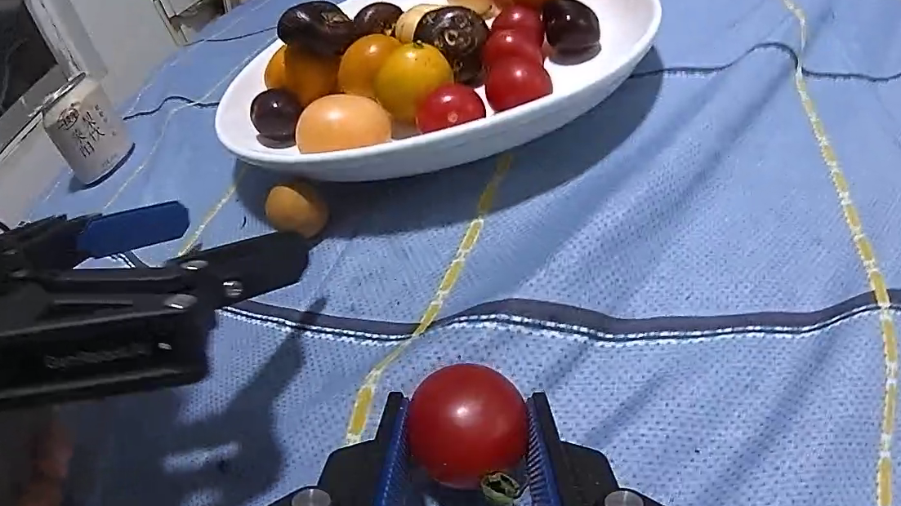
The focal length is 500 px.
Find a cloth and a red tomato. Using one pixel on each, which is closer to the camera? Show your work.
Cloth: at (799, 279), depth ≈ 13.8 cm
Red tomato: at (467, 419), depth ≈ 10.8 cm
Compare the depths: 10.8 < 13.8
Answer: red tomato
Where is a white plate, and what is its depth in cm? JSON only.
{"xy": [626, 6], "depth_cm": 24.2}
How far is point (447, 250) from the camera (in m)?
0.19
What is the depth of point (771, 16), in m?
0.23
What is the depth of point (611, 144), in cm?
20.3
